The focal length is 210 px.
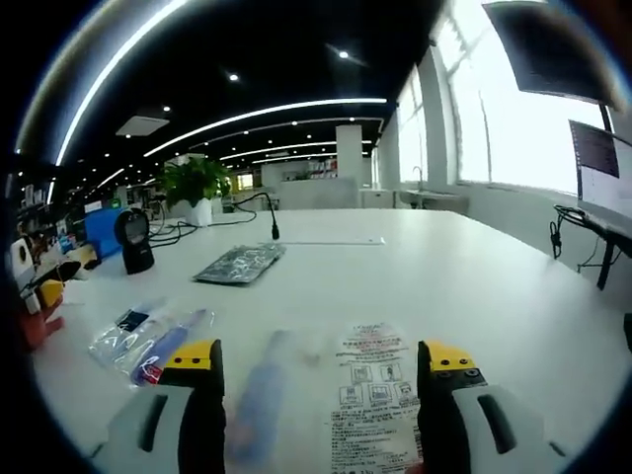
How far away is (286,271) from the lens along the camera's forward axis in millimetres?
325

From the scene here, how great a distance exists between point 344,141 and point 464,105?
154.75 inches

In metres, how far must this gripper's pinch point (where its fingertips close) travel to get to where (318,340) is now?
0.059

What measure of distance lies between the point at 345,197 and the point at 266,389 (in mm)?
1065

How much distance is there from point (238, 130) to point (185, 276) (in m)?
5.453

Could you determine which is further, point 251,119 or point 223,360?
point 251,119

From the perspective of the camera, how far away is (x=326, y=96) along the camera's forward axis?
135.04 inches

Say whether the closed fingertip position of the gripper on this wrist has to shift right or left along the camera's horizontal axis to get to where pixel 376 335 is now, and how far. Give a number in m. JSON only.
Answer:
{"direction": "right", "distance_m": 0.033}

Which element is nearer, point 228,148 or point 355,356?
point 355,356

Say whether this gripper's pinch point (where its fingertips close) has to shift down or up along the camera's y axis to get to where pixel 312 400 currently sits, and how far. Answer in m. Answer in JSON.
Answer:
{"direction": "down", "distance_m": 0.049}

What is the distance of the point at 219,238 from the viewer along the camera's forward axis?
0.552 metres

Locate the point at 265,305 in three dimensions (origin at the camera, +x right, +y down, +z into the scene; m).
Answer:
(-0.073, 0.072, 0.229)

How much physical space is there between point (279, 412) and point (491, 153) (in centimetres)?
187.2

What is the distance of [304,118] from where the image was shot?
446.4cm

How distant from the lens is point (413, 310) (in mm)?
208

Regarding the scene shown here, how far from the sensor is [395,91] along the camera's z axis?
315.7 cm

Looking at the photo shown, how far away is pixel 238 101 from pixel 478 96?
3.915 meters

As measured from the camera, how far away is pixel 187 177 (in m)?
0.684

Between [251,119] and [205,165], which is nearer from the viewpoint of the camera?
[205,165]

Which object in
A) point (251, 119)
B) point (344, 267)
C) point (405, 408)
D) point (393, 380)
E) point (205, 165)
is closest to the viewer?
point (405, 408)

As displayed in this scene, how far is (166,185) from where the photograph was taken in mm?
645

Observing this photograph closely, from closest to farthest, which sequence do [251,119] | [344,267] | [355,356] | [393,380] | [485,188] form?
[393,380] < [355,356] < [344,267] < [485,188] < [251,119]

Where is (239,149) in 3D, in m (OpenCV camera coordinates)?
(-2.475, -2.627, 5.048)

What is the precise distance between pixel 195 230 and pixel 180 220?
474 mm

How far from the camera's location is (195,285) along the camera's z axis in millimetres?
271

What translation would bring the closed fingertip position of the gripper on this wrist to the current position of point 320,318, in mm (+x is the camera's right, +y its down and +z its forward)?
(-19, 22, 79)

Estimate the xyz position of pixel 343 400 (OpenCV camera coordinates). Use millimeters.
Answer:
(10, 103, 109)
